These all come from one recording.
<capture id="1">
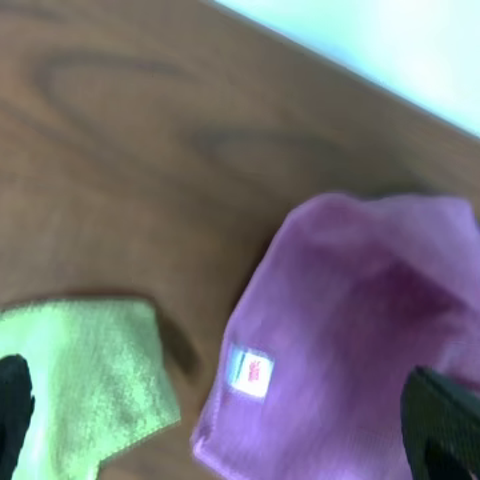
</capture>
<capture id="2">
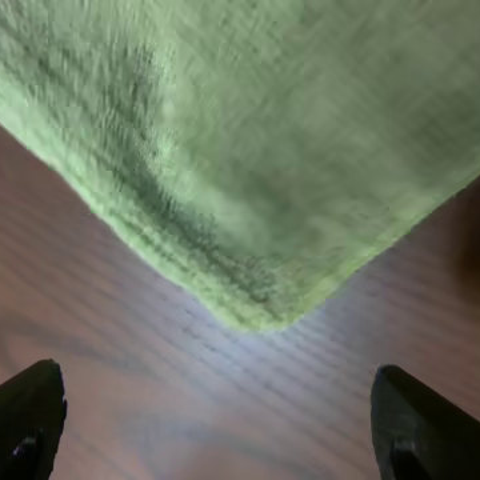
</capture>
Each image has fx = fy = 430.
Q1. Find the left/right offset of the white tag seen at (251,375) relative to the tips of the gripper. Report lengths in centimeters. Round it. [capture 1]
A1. 2 centimeters right.

